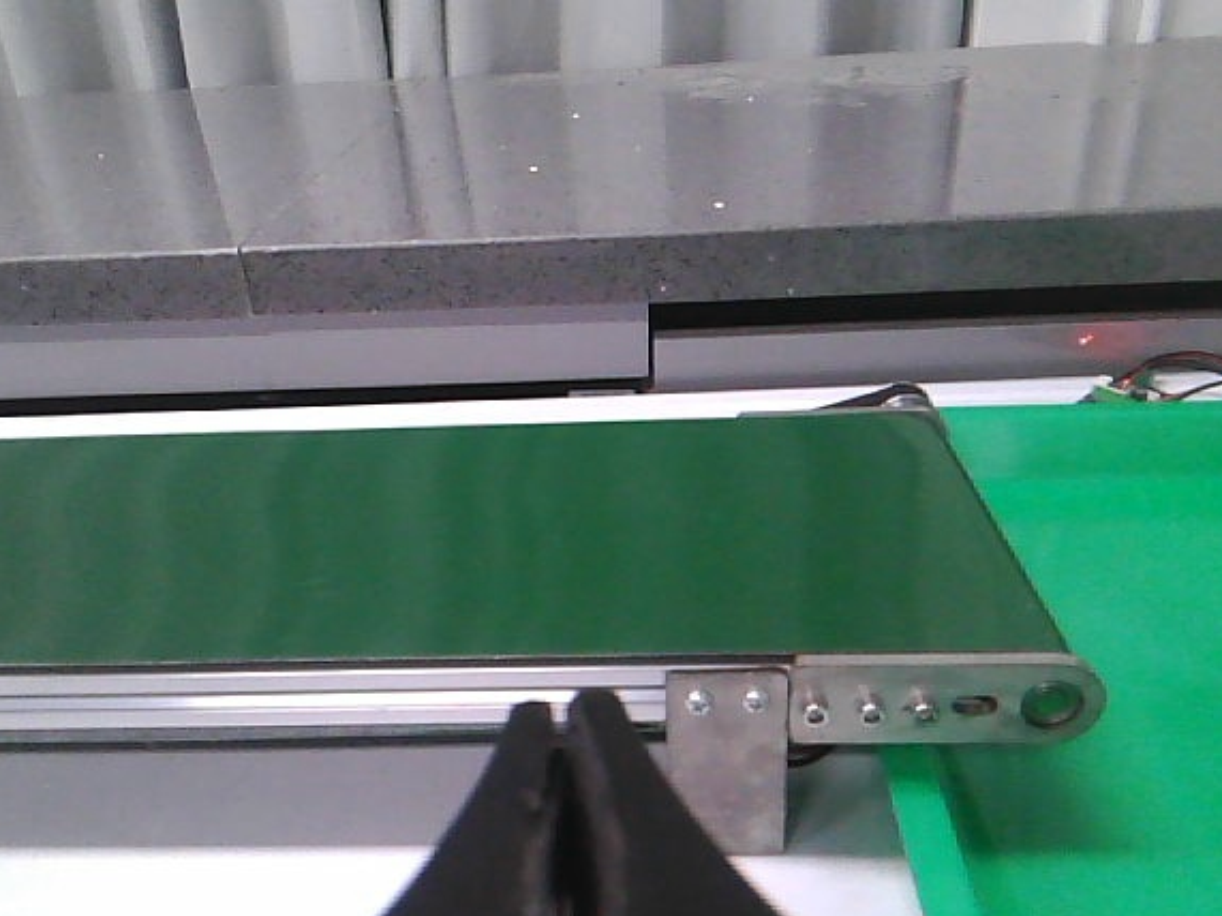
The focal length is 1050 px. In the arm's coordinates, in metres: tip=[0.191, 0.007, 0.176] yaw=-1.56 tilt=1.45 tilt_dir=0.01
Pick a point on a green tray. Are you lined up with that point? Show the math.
Green tray: at (1120, 857)
Where the gripper would land if lowered straight down: below the picture
Gap right in the picture ≈ 0.151 m
Gap up in the picture ≈ 0.132 m
Picture right, in the arm's axes = (cos(yaw), sin(yaw)) = (cos(-1.56), sin(-1.56)) = (0.011, -1.000)
Picture up, in the arm's axes = (-sin(yaw), cos(yaw)) = (1.000, 0.011)
Move = gap right * picture right + gap up * picture up = 0.151 * (0.011, -1.000) + 0.132 * (1.000, 0.011) = (0.134, -0.150) m
New position = tip + move = (0.191, 0.007) + (0.134, -0.150) = (0.325, -0.143) m
Length of the move = sqrt(0.134^2 + (-0.150)^2) = 0.201 m
Lined up (within 0.02 m)? 0.201 >= 0.02, so no
